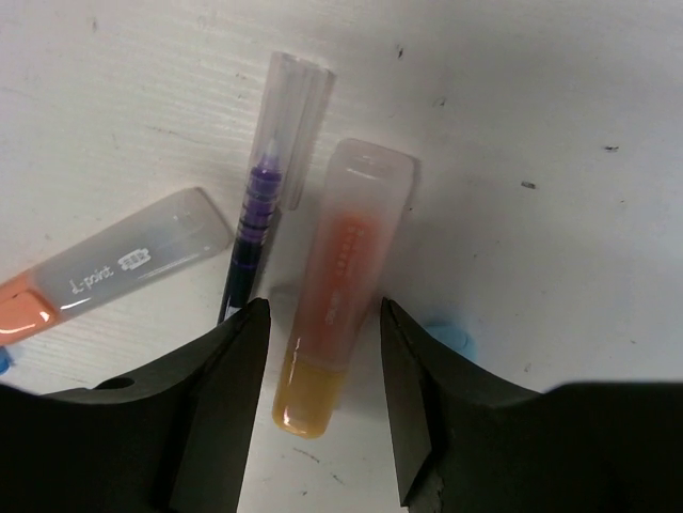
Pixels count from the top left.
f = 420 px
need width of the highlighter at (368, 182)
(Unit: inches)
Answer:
1 inch
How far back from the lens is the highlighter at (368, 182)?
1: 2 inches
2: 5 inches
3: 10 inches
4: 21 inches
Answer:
2
